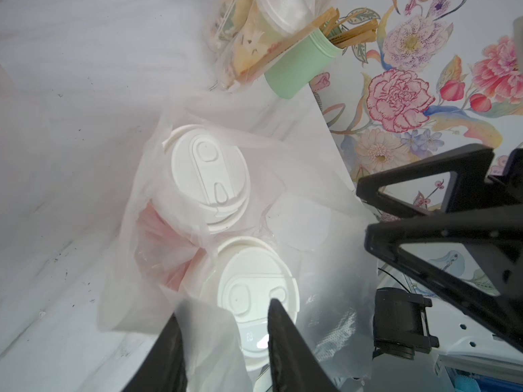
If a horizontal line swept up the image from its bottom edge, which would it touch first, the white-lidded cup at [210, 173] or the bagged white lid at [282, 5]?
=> the white-lidded cup
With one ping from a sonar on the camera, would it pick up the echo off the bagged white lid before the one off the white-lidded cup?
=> no
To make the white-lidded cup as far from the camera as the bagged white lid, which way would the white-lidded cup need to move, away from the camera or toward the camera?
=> away from the camera
